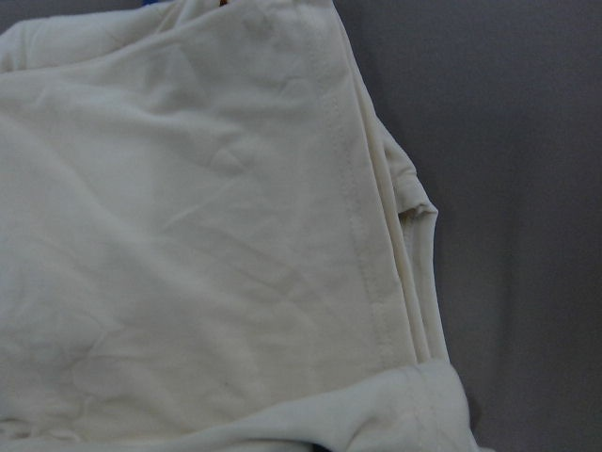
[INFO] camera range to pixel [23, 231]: 27.6 cm
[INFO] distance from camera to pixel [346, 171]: 24.5 cm
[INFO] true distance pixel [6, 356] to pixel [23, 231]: 7.9 cm
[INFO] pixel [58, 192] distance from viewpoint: 27.1 cm
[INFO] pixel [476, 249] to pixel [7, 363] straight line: 29.1 cm
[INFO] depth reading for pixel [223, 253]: 25.8 cm
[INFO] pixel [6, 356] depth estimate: 27.0 cm
